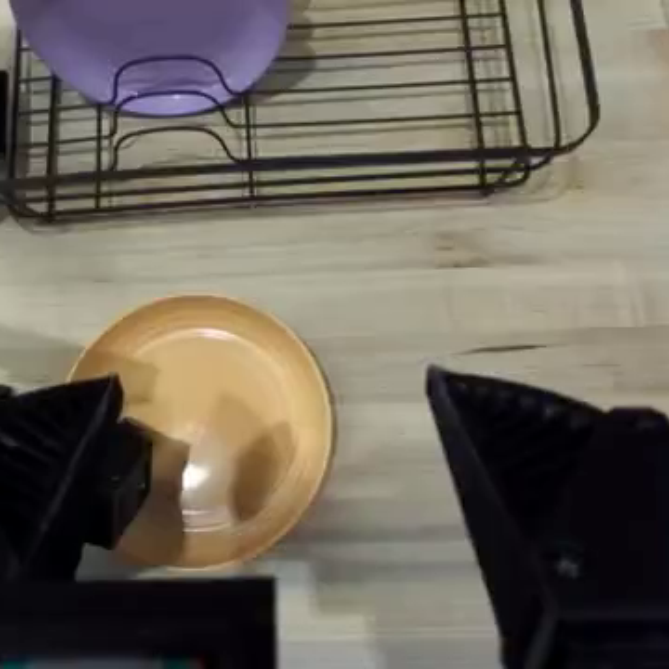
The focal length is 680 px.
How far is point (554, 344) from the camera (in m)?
0.46
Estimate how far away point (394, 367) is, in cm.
45.9
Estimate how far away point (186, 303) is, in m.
0.46
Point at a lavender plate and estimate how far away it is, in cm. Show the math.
Pixel: (158, 56)
Edge pixels: (39, 57), (274, 57)
Span in the image = 274 - 39 = 235 px
Real span ≈ 15.9 cm
Distance = focal length × real span / span in the image = 680 × 15.9 / 235 = 46.0 cm
